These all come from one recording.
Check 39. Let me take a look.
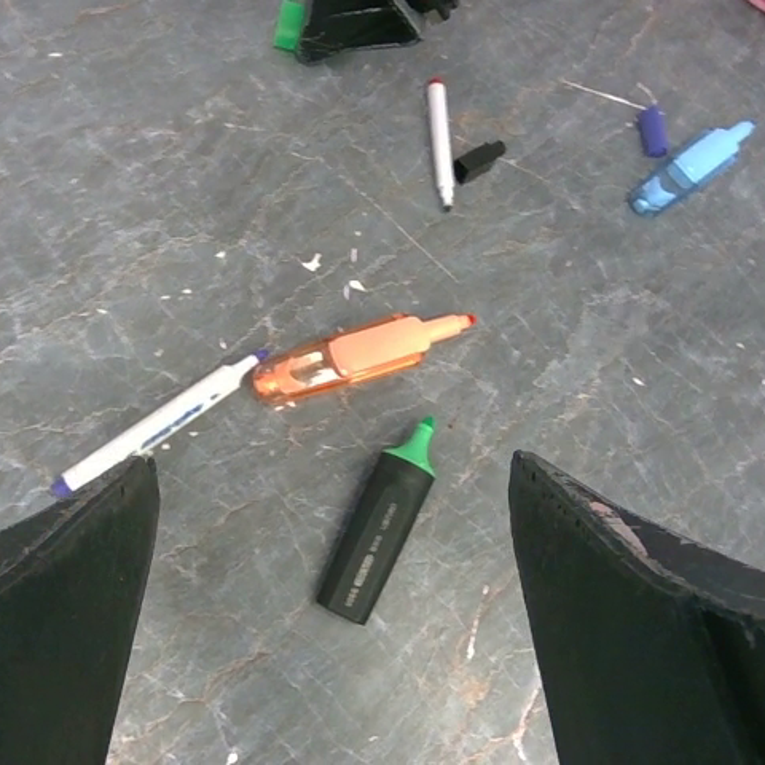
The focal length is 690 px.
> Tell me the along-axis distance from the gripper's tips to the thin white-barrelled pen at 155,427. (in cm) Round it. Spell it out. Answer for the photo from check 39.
Ten centimetres.
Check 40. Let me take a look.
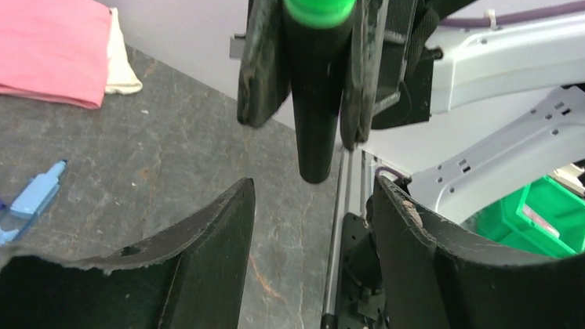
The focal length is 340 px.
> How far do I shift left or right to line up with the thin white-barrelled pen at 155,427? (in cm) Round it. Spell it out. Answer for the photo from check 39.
Left: eight centimetres.
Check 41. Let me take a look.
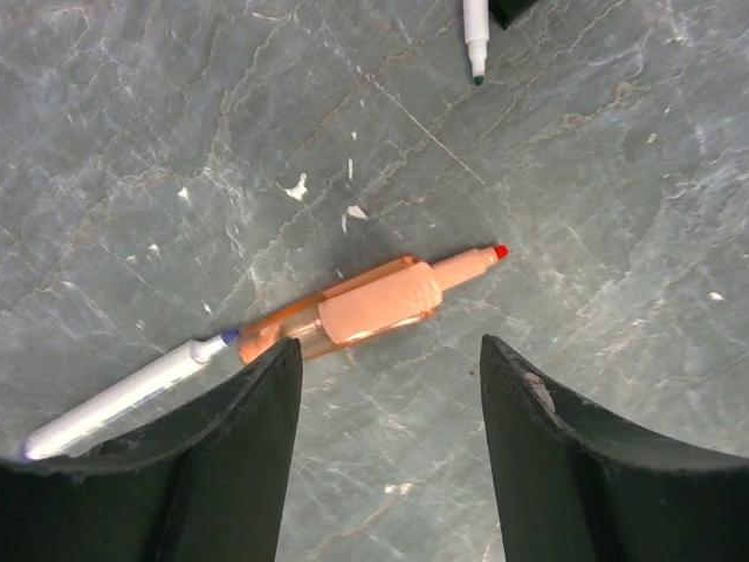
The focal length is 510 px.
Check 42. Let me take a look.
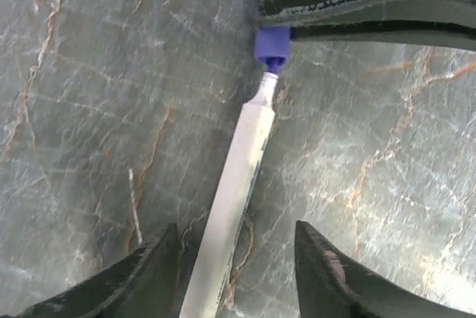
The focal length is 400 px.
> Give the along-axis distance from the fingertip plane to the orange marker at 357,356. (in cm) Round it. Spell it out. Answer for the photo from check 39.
Fourteen centimetres.
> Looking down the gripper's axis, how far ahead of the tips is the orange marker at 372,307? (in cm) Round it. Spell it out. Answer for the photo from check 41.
Four centimetres.
